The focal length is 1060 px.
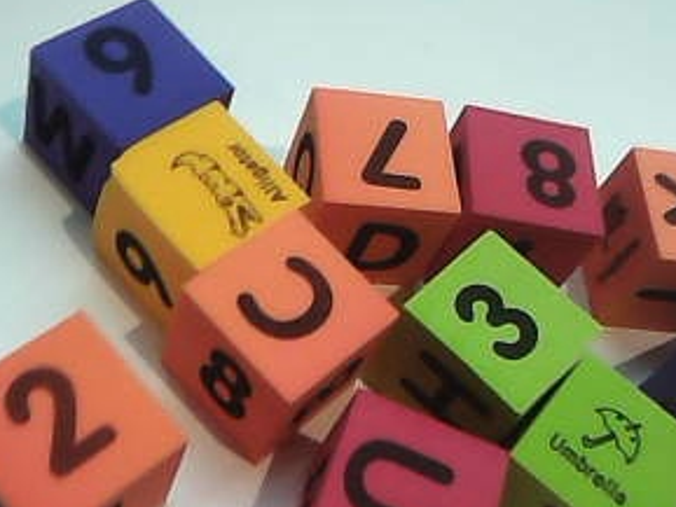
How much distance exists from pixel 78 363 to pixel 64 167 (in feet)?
0.35

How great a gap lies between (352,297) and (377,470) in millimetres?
58

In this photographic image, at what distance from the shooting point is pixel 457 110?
465 mm

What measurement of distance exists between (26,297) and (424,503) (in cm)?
15.4

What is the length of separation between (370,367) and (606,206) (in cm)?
12.3

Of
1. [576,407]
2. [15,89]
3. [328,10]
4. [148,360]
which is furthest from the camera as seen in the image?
[328,10]

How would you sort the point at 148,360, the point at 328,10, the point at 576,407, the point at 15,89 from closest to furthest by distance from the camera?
the point at 576,407
the point at 148,360
the point at 15,89
the point at 328,10

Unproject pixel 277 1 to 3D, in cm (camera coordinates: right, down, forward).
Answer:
(-2.7, -11.2, 47.2)

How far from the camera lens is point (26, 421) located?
285 millimetres

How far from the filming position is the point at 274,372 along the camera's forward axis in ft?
1.03

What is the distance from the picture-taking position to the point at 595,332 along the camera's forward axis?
356 mm

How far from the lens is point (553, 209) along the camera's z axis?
38.1 centimetres

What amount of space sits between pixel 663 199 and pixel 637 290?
35mm

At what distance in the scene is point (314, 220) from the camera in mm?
364

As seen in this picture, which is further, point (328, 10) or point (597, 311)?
point (328, 10)

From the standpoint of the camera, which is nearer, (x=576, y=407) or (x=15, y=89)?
(x=576, y=407)

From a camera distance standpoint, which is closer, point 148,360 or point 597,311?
point 148,360

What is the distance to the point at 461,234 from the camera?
382 mm

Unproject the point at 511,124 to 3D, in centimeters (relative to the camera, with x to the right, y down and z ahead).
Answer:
(6.4, -4.8, 39.8)

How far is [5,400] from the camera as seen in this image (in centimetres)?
28.7

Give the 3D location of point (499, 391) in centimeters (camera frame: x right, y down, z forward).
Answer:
(5.0, 4.3, 33.3)

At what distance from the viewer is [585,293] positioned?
1.408 ft

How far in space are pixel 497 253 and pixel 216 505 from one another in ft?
0.41
